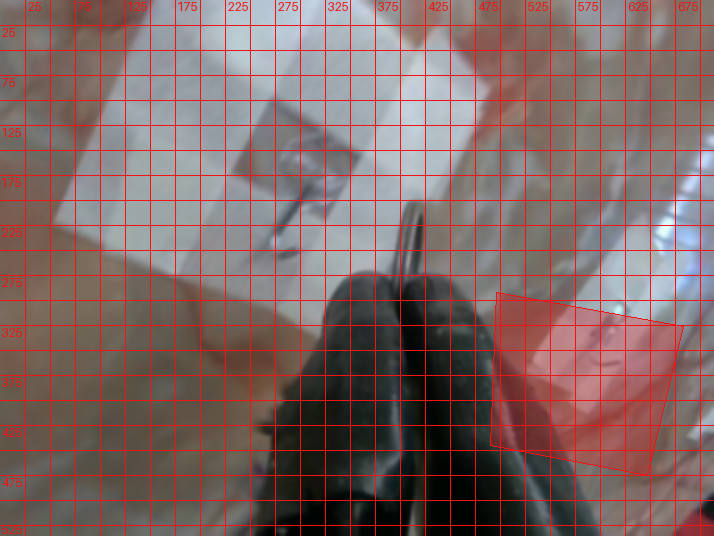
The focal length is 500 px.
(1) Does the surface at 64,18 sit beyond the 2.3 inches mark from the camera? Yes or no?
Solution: Yes.
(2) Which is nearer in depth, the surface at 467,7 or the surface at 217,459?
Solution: The surface at 467,7.
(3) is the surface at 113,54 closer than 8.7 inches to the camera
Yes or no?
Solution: Yes.
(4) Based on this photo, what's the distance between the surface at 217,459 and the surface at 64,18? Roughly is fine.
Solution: About 6 inches.
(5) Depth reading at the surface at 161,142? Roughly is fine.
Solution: About 5 inches.
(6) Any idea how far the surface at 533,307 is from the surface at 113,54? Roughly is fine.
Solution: About 8 inches.
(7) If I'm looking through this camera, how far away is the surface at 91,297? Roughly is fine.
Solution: About 5 inches.
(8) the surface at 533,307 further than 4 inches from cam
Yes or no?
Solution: Yes.
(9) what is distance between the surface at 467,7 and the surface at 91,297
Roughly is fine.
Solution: About 5 inches.
